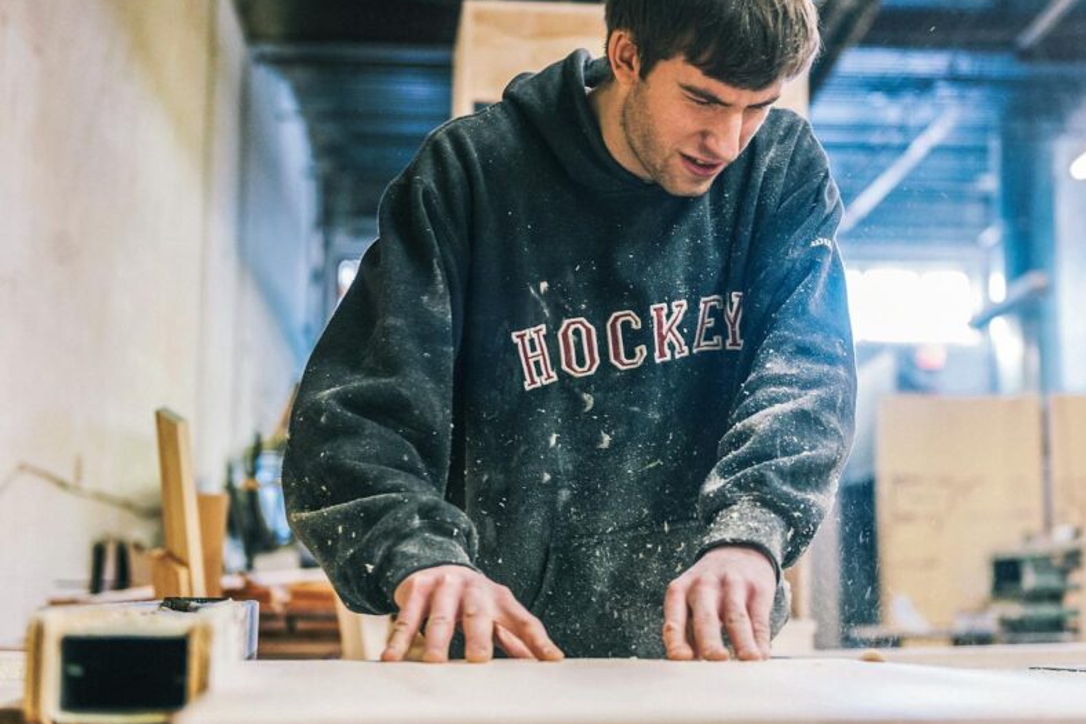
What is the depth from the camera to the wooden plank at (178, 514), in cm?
296.3
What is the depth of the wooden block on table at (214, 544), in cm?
377.9
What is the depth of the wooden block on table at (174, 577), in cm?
301.6
